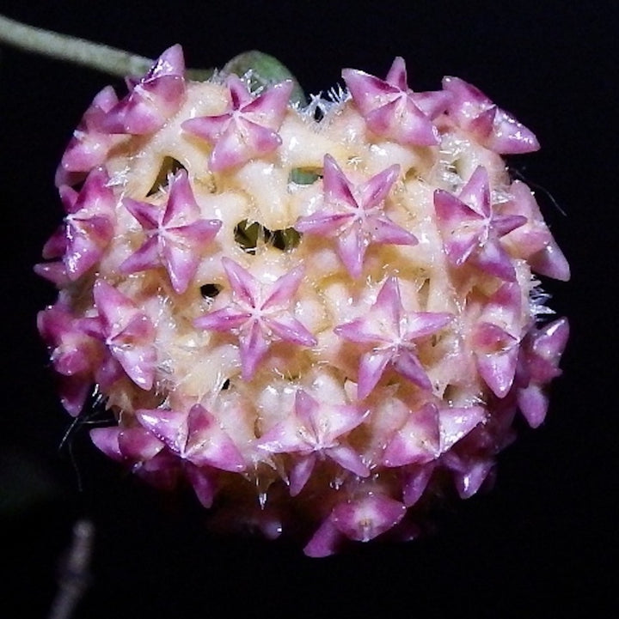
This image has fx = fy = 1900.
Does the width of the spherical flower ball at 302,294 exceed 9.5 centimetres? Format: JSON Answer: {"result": false}
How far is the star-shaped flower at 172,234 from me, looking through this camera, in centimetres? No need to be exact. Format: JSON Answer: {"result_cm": 15}
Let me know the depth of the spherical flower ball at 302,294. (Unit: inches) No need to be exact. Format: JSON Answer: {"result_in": 6}
